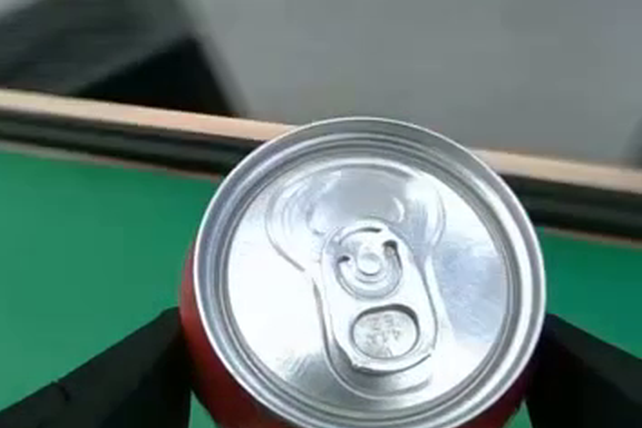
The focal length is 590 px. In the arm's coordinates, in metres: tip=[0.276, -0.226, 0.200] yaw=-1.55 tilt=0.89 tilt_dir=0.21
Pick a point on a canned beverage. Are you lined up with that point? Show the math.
Canned beverage: pixel (363, 285)
Where the gripper would land, going straight down: (361, 336)
Offset right in the image ~ 0.004 m
Offset up in the image ~ -0.001 m
Image right, in the arm's axes = (cos(yaw), sin(yaw)) = (cos(-1.55), sin(-1.55)) = (0.021, -1.000)
Image up, in the arm's axes = (-sin(yaw), cos(yaw)) = (1.000, 0.021)
Move = offset right * image right + offset up * image up = 0.004 * (0.021, -1.000) + (-0.001) * (1.000, 0.021) = (-0.001, -0.004) m
Goal = tip + move = (0.276, -0.226) + (-0.001, -0.004) = (0.275, -0.230) m
Length of the move = sqrt((-0.001)**2 + (-0.004)**2) = 0.004 m
Lined up (within 0.02 m)? 0.004 < 0.02, so yes
